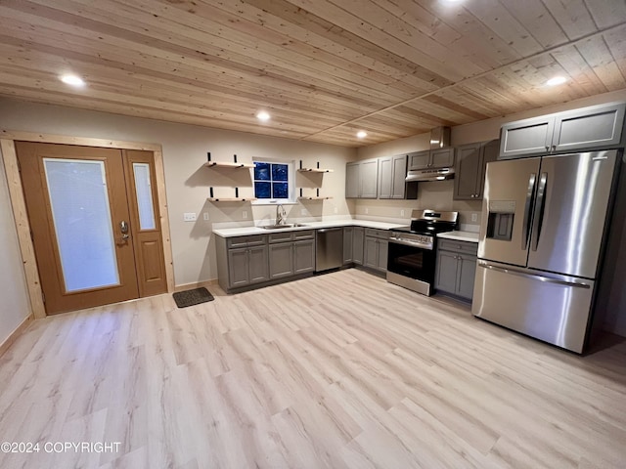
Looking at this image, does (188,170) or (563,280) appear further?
(188,170)

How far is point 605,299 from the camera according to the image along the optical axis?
253 centimetres

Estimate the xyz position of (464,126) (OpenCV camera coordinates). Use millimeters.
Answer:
(2289, -1637, 3803)

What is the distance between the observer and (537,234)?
2.46 m

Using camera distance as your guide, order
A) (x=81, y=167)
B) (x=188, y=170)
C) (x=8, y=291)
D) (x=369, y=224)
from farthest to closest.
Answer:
(x=369, y=224), (x=188, y=170), (x=81, y=167), (x=8, y=291)

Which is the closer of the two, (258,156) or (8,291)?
(8,291)

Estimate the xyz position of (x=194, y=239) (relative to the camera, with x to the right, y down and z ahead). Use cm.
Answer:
(-188, 9, 398)

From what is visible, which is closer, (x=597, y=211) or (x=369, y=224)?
(x=597, y=211)

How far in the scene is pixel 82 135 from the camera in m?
3.09

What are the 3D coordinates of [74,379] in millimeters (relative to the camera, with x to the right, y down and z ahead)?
(-1942, 1184, 2047)

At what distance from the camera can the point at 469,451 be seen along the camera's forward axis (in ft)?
4.75

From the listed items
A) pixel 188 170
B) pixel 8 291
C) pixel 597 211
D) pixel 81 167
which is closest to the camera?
pixel 597 211

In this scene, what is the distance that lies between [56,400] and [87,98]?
2876 mm

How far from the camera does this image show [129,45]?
1762 millimetres

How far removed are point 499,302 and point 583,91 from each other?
2.38m

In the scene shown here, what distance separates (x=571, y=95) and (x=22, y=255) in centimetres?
640

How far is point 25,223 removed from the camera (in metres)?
2.90

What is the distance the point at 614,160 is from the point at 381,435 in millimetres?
2798

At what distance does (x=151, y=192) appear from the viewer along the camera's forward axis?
3586 millimetres

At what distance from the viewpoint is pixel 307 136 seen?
453cm

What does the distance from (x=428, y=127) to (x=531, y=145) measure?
1677 mm

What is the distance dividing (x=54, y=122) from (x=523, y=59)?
480cm

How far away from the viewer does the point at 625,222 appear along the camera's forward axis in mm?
2686
